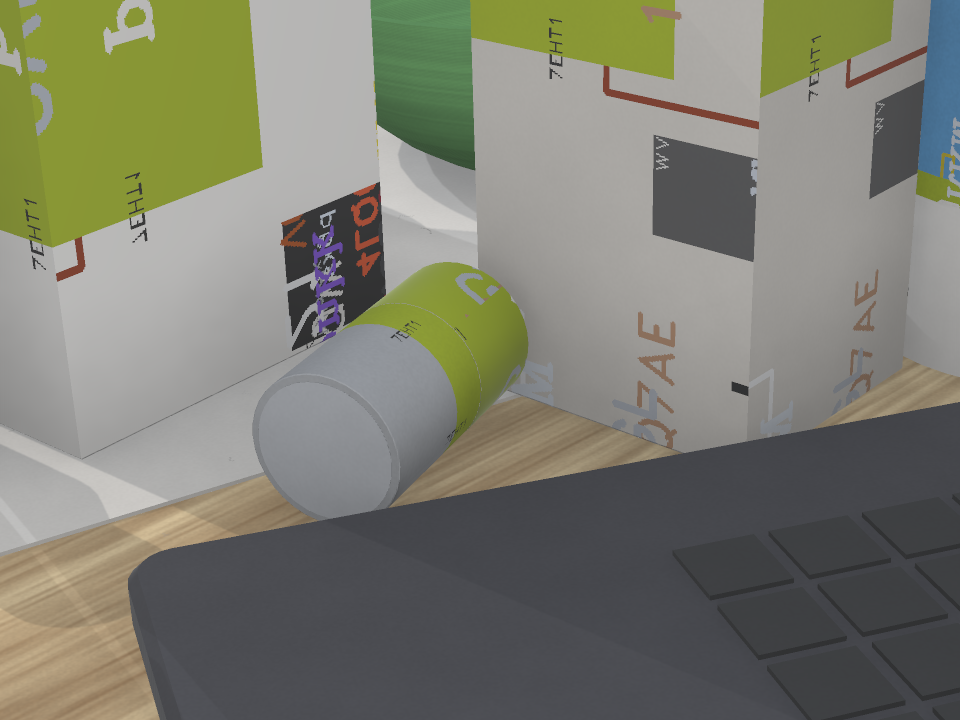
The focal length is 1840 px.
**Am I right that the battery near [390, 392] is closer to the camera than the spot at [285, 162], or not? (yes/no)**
yes

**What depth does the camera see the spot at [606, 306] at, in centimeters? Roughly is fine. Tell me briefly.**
Somewhere near 39 cm.

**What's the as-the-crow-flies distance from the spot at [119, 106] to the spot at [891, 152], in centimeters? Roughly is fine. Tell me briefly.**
About 16 cm, straight-line.

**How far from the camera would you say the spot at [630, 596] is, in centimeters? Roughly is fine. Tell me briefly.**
32 cm.

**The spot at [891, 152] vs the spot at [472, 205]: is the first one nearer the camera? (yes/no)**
yes

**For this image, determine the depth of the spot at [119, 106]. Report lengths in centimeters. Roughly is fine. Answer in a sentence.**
The spot at [119, 106] sits about 38 cm away.

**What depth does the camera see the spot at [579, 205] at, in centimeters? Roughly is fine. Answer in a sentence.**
That's 38 cm.

